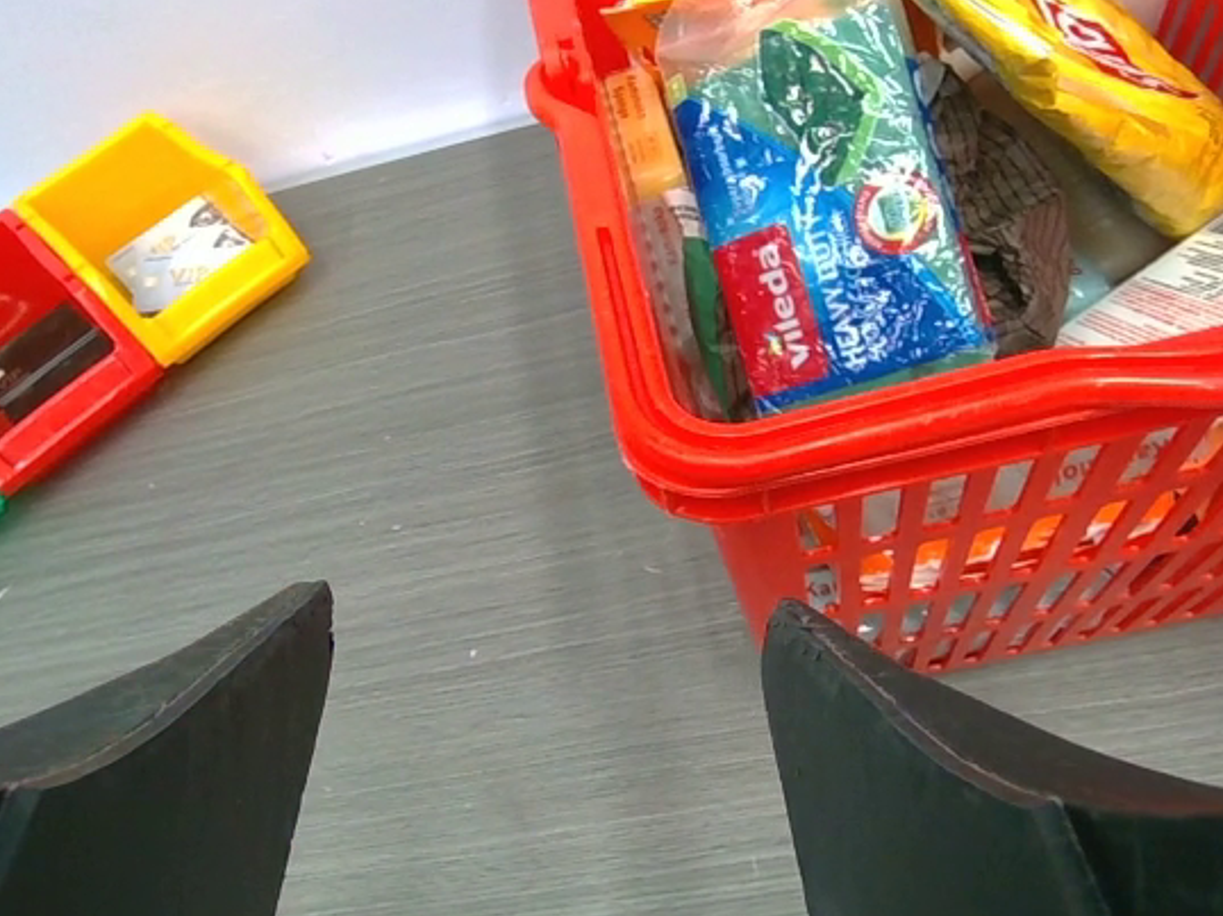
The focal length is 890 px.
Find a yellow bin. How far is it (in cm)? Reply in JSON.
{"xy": [142, 173], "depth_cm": 64.4}
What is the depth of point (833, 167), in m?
0.267
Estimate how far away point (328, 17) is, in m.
0.615
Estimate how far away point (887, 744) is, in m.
0.094
